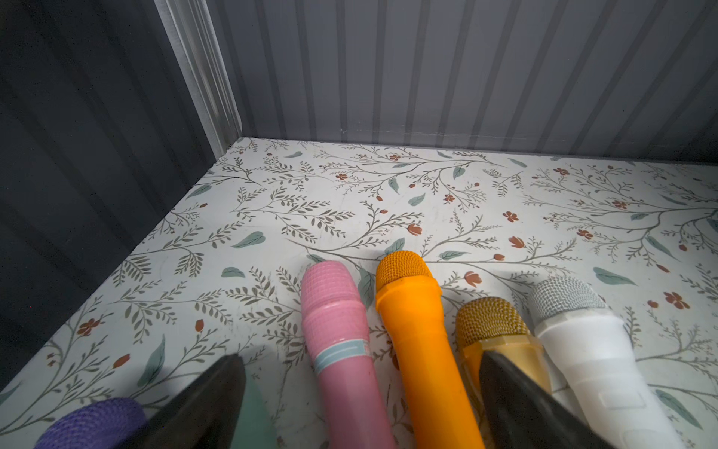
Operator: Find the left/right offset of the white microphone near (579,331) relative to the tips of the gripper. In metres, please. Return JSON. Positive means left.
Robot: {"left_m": -0.142}
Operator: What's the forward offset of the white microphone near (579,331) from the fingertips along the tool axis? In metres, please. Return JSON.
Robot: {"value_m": 0.053}
